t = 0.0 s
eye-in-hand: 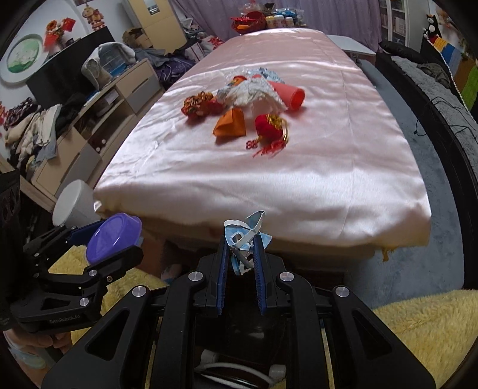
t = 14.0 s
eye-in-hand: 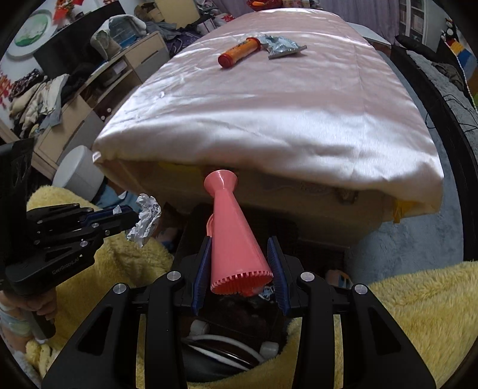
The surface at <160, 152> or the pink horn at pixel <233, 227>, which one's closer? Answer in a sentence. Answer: Of the pink horn at pixel <233, 227> and the surface at <160, 152>, the lower depth value goes to the pink horn at pixel <233, 227>.
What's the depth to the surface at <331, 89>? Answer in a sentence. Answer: The camera sees the surface at <331, 89> at a depth of 16.9 cm.
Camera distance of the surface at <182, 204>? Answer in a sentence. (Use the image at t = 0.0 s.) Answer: The image puts the surface at <182, 204> at a depth of 20.8 cm.
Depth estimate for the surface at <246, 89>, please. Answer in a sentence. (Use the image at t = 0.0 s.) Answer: The camera is separated from the surface at <246, 89> by 21.5 cm.
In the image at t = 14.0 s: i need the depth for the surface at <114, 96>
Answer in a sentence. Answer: The z-distance from the camera to the surface at <114, 96> is 112.5 cm.
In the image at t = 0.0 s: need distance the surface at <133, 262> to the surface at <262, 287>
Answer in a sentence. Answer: The actual distance between the surface at <133, 262> and the surface at <262, 287> is close to 11.2 cm.
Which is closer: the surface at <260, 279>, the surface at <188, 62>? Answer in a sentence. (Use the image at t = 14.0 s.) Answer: Of the surface at <260, 279> and the surface at <188, 62>, the one in front from the camera's view is the surface at <260, 279>.
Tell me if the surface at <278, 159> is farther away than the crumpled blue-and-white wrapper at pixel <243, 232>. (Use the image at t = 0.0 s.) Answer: Yes.
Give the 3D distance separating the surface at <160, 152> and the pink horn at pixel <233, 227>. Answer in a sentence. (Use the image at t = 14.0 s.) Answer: The distance of the surface at <160, 152> from the pink horn at pixel <233, 227> is about 15.3 cm.
